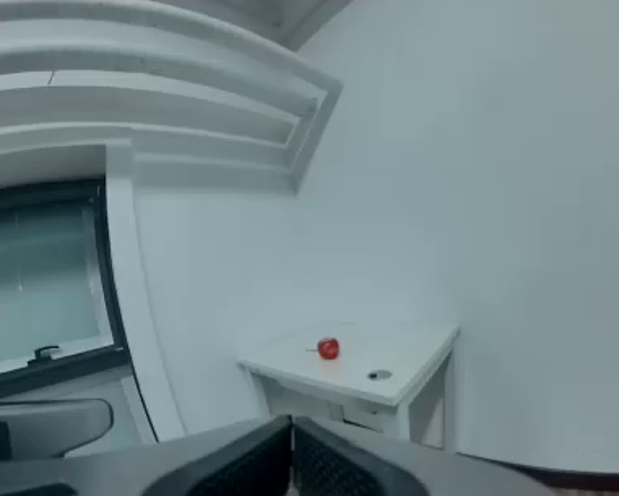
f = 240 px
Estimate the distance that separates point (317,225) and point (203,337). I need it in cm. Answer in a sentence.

The estimated distance from point (203,337) to point (317,225) is 80.0 cm.

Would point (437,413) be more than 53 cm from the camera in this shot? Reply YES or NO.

YES.

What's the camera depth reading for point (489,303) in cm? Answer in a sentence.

The estimated depth of point (489,303) from the camera is 78.5 cm.

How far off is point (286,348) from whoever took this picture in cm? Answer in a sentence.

The scene depth at point (286,348) is 98.8 cm.

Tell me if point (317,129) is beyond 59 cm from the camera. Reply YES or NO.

YES.

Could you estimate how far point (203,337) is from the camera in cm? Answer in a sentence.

Point (203,337) appears at a camera distance of 89.2 cm.

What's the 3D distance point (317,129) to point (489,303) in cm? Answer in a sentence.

A string stretched from point (317,129) to point (489,303) would measure 111.2 cm.

